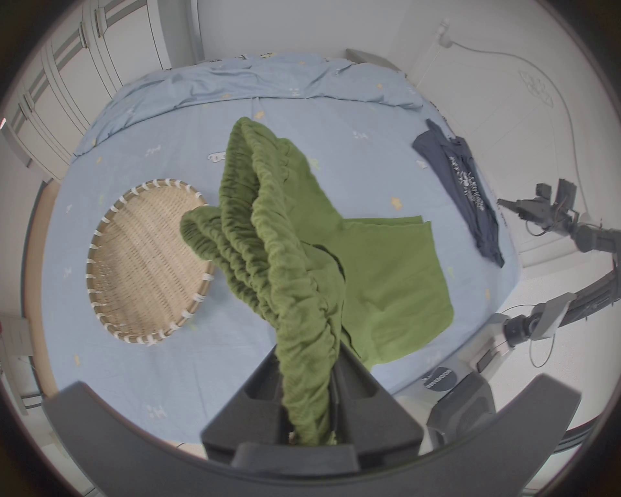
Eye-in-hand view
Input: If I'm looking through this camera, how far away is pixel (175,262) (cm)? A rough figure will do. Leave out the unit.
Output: 26
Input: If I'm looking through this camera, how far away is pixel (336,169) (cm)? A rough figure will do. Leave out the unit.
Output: 38
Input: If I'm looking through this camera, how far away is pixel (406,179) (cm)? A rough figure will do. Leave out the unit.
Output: 42
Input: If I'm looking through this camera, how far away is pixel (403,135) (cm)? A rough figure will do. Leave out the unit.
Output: 49
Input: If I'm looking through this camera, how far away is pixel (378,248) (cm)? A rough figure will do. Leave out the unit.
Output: 33
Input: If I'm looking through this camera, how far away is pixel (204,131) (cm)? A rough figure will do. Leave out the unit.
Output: 36
